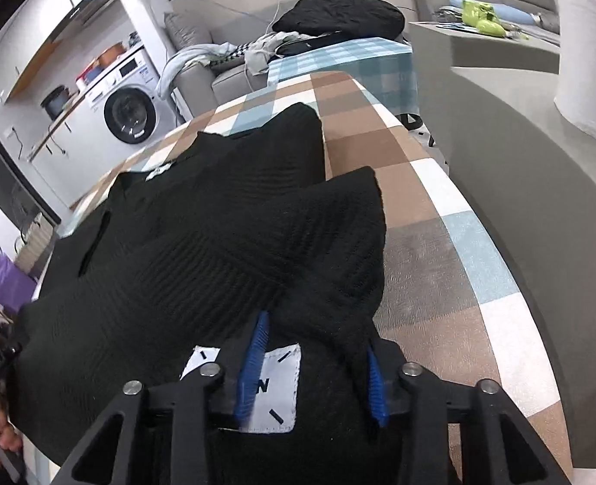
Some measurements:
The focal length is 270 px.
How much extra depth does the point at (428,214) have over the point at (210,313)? 1.2 inches
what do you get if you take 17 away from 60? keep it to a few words it's 43
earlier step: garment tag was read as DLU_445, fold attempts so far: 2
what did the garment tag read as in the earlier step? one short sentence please the garment tag was read as DLU_445.
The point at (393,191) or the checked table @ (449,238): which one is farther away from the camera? the point at (393,191)
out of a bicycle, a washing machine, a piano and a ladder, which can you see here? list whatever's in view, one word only washer
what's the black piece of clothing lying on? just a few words a table with a checked cloth
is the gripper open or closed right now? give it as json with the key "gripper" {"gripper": "open"}
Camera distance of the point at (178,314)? 5.6 inches
